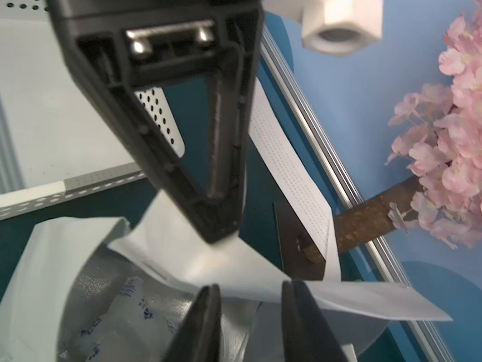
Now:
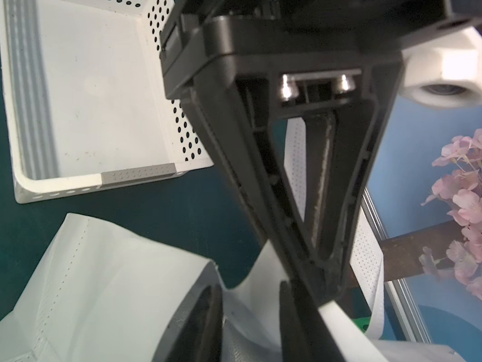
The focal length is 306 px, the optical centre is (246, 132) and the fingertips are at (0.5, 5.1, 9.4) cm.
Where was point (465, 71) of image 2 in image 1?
[343, 12]
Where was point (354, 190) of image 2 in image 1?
[239, 133]
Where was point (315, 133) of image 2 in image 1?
[209, 89]
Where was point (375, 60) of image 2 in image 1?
[228, 10]
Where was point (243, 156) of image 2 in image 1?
[109, 112]
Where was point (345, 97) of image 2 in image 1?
[210, 49]
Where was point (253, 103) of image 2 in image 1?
[111, 63]
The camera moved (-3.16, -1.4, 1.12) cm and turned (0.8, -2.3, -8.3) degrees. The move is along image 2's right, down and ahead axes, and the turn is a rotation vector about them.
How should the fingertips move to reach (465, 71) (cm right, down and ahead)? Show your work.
Same point in image 1: (343, 12)
Lens distortion: small
With the camera's turn undone = (343, 12) rotated by (-0.8, 2.3, 8.3) degrees = (372, 31)
Disparity in x = 372 - 465 = -93 px
Pixels from centre = 372 - 246 = 126 px
Depth = (focal length * move right - pixels from centre * move ahead) / disparity = (306 * (-3.16) - 126 * 1.12) / (-93) = (-966.96 - 141.12) / (-93) = -1108.08 / (-93) = 11.9 cm
Right of the camera: about 8.6 cm
Down from the camera: about -2.2 cm
From the fingertips = (right, down, depth) - fingertips = (8.6, -2.2, 11.9) - (0.5, 5.1, 9.4) = (8.1, -7.3, 2.5) cm
Between the fingers? no
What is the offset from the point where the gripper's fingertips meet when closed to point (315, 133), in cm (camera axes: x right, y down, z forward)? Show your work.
Same point in image 1: (209, 89)
Lens distortion: small
With the camera's turn undone = (209, 89) rotated by (-0.8, 2.3, 8.3) degrees = (228, 90)
Disparity in x = 228 - 315 = -87 px
Pixels from centre = 228 - 246 = -18 px
Depth = (focal length * move right - pixels from centre * move ahead) / disparity = (306 * (-3.16) - (-18) * 1.12) / (-87) = (-966.96 - (-20.16)) / (-87) = -946.8 / (-87) = 10.9 cm
Right of the camera = (x - centre x) * depth / focal length = (315 - 246) * 10.9 / 306 = 2.5 cm
Down from the camera = (y - centre y) * depth / focal length = (133 - 132) * 10.9 / 306 = 0.0 cm
From the fingertips = (right, down, depth) - fingertips = (2.5, 0.0, 10.9) - (0.5, 5.1, 9.4) = (2.0, -5.1, 1.5) cm
Between the fingers? no
